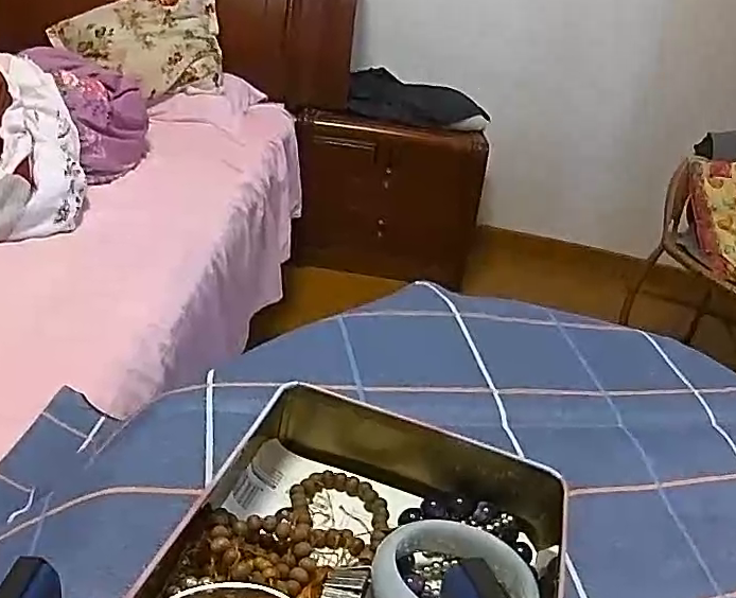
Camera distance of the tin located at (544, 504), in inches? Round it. Roughly 12 in from the viewpoint.
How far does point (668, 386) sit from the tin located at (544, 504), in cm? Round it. ~23 cm
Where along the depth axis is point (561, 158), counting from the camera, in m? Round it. It's roughly 2.17 m from the lens.
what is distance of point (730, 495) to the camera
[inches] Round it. 15 in or so.
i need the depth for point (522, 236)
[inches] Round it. Somewhere near 90 in.
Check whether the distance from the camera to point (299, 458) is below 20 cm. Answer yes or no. no
